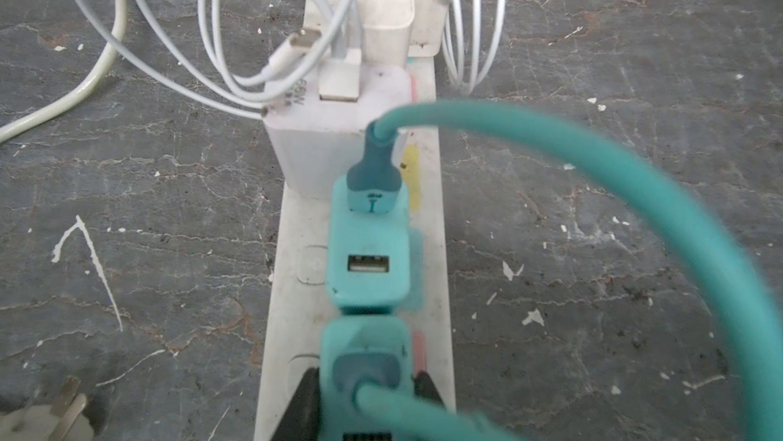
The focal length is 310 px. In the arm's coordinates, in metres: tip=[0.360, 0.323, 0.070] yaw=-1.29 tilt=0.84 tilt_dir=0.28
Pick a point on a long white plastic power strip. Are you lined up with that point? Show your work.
Long white plastic power strip: pixel (302, 310)
Spot straight below the gripper: (366, 384)
Gap right in the image ≈ -0.027 m
Gap up in the image ≈ 0.023 m
Image right, in the arm's axes = (cos(yaw), sin(yaw)) = (cos(-1.29), sin(-1.29)) = (0.277, -0.961)
Image up, in the arm's axes = (-sin(yaw), cos(yaw)) = (0.961, 0.277)
Move = gap right × image right + gap up × image up = -0.027 × (0.277, -0.961) + 0.023 × (0.961, 0.277) = (0.015, 0.032) m
Goal = tip + move = (0.360, 0.323) + (0.015, 0.032) = (0.375, 0.355) m
Distance to move = √(0.015² + 0.032²) = 0.035 m
Lined up (within 0.02 m)? 0.035 ≥ 0.02, so no
